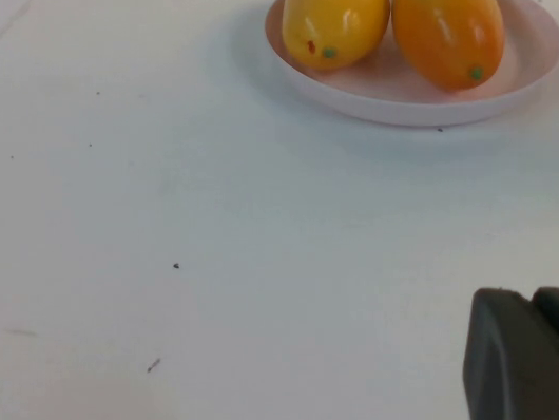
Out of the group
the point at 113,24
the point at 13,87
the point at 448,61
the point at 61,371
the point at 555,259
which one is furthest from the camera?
the point at 113,24

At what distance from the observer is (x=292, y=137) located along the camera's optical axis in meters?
0.355

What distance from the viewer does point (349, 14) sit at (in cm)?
35.5

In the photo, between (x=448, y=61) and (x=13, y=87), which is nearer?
(x=448, y=61)

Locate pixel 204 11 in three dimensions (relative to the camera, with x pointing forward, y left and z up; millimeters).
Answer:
(467, 55, 146)

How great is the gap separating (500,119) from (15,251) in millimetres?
266

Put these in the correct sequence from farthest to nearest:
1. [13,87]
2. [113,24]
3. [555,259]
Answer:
1. [113,24]
2. [13,87]
3. [555,259]

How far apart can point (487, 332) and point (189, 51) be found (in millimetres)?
357

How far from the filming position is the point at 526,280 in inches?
10.91

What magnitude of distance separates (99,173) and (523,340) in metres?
0.279

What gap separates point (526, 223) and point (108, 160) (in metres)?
0.214

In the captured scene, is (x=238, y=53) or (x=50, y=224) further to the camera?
(x=238, y=53)

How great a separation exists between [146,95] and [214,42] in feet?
0.243

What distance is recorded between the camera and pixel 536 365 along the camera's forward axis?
8.2cm

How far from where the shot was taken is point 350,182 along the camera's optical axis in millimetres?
326

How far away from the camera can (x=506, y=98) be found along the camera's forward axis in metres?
0.347

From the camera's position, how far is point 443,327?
259 mm

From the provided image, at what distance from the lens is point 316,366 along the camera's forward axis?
0.811ft

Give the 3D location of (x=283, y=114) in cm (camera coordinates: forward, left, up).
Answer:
(37.1, -0.2, 5.6)

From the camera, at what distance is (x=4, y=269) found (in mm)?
287

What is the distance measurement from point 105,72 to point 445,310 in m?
0.262

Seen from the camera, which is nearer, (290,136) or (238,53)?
(290,136)

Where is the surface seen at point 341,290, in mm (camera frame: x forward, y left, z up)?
(275, -27, -35)
